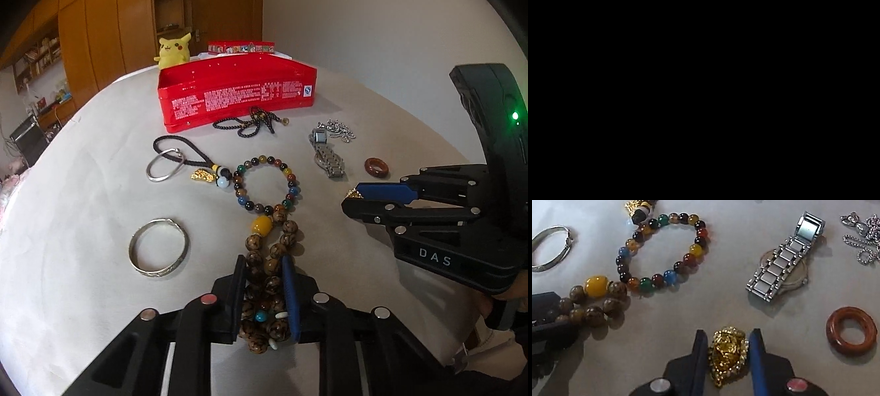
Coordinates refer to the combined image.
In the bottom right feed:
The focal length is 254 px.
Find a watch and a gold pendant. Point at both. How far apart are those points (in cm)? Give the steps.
Watch: pixel (785, 262), depth ≈ 14.9 cm
Gold pendant: pixel (727, 355), depth ≈ 11.8 cm
Gap in the image plane ≈ 5.8 cm
Depth gap = 14.9 - 11.8 = 3.1 cm
Distance = sqrt(gap in the image plane^2 + depth gap^2) = sqrt(5.8^2 + 3.1^2) = 6.6 cm
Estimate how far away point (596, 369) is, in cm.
11.5
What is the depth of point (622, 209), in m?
0.198
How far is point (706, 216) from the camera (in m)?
0.188
